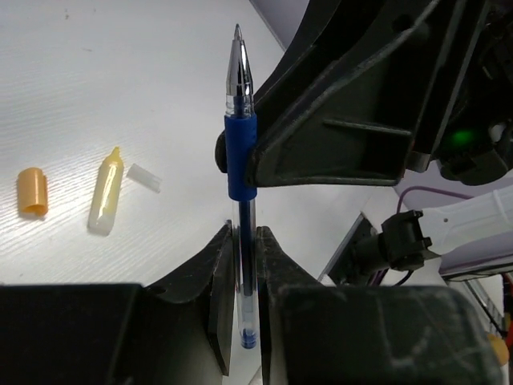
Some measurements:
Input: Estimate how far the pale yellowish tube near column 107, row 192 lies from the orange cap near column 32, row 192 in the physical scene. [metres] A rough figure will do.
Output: Just about 0.07 m.
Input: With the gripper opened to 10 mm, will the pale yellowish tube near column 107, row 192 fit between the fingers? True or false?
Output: false
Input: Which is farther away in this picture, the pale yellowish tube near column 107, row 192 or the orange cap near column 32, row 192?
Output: The pale yellowish tube is more distant.
